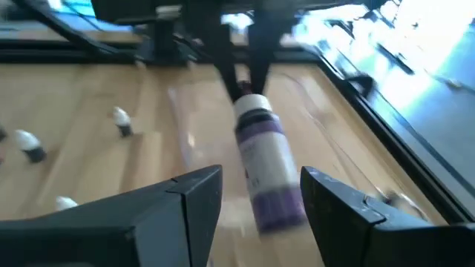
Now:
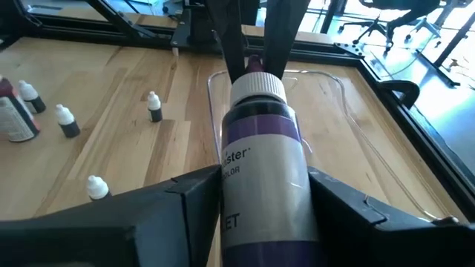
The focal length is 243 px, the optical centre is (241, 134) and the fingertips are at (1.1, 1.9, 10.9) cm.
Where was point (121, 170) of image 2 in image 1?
[92, 188]
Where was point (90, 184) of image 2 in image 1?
[59, 205]
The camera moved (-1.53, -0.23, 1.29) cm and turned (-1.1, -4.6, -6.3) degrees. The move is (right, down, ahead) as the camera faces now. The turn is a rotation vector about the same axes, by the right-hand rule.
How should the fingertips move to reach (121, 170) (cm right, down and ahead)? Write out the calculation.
Same point in image 1: (92, 188)
Lens distortion: small
Without the rotation = (92, 188) rotated by (1.1, 4.6, 6.3) degrees = (114, 166)
Disparity in x = 114 - 121 = -7 px, too small to triangulate
Depth ≈ 29.6 cm
Right of the camera ≈ -14.8 cm
Down from the camera ≈ 4.5 cm
Offset = (right, down, depth) - fingertips = (-14.8, 4.5, 29.6) - (1.1, 1.9, 10.9) = (-15.9, 2.6, 18.7) cm
Between the fingers? no
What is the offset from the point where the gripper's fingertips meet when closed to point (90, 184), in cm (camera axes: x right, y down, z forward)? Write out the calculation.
Same point in image 1: (59, 205)
Lens distortion: small
Without the rotation = (59, 205) rotated by (1.1, 4.6, 6.3) degrees = (83, 178)
Disparity in x = 83 - 90 = -7 px, too small to triangulate
Depth ≈ 23.3 cm
Right of the camera ≈ -14.7 cm
Down from the camera ≈ 4.9 cm
Offset = (right, down, depth) - fingertips = (-14.7, 4.9, 23.3) - (1.1, 1.9, 10.9) = (-15.8, 3.0, 12.4) cm
Between the fingers? no
